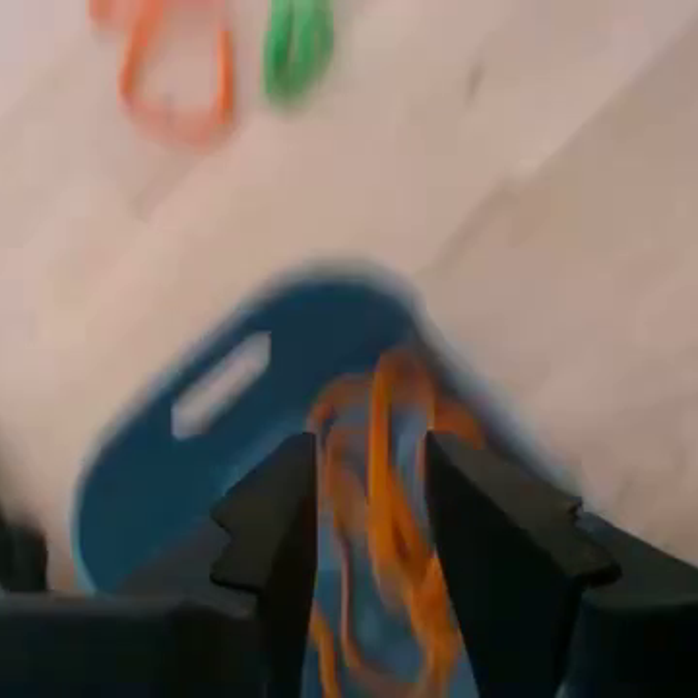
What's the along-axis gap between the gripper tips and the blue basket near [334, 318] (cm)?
6 cm.
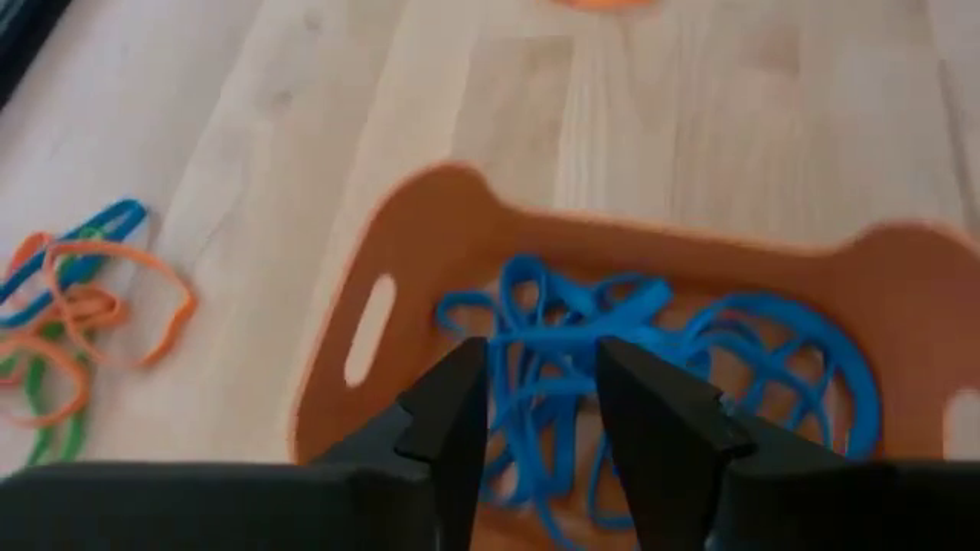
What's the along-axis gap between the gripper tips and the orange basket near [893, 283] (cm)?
2 cm.
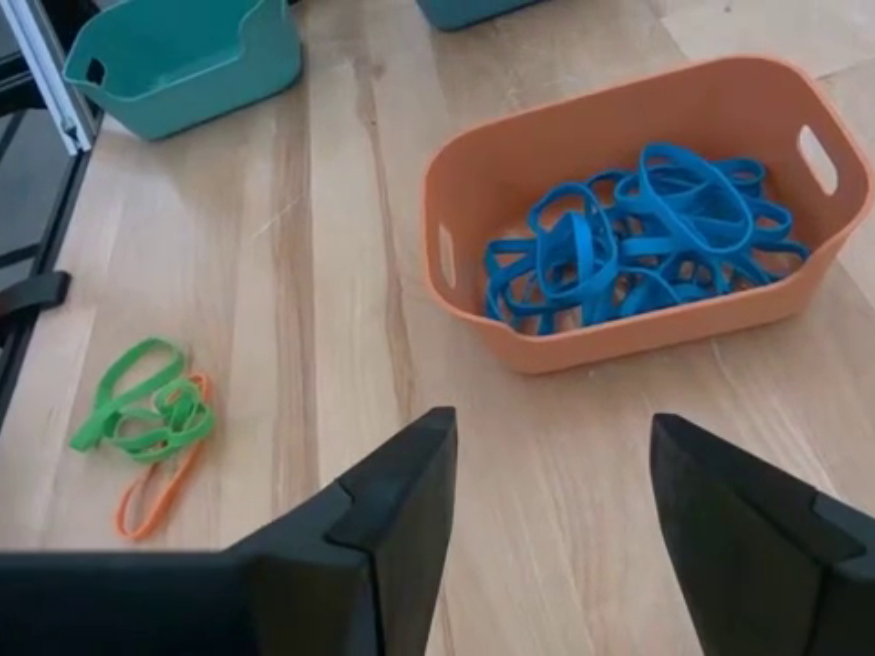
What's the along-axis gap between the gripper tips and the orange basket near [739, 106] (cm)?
17 cm.
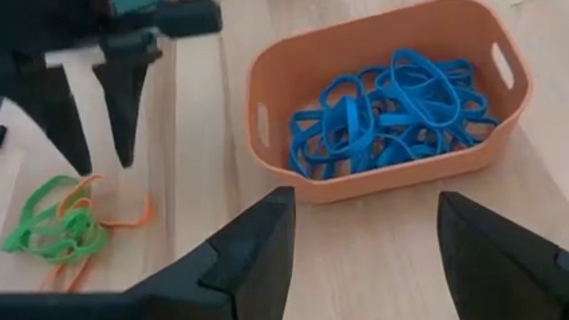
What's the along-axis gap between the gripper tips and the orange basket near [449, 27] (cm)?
19 cm.
